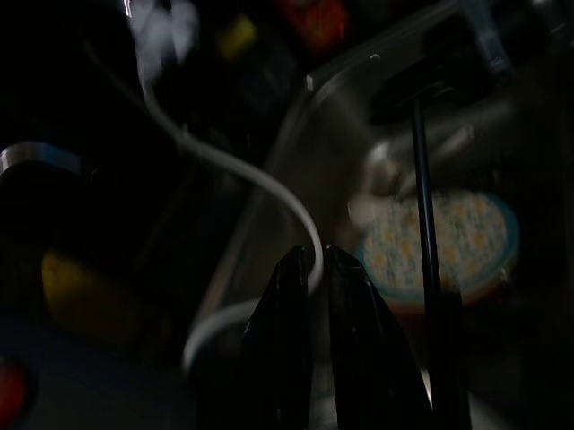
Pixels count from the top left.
[request] what is distance of pixel column 272, row 288 to the camera
No need to be exact. Spell it out.
[reply] nine centimetres
[request] Seen from the camera, which is farther off, pixel column 497, row 270 or pixel column 483, row 116?
[reply] pixel column 483, row 116
[request] Quick check: how far is pixel column 497, row 270 from pixel column 75, row 289? No need to be exact. Spell it out.
[reply] forty-six centimetres
[request] is pixel column 368, row 184 more distant from the lens than pixel column 75, row 289
Reply YES or NO.
[reply] YES
[request] Where along the depth axis is pixel column 495, row 194, counting from the camera? No need to be exact. Spell it out.
[reply] forty-two centimetres
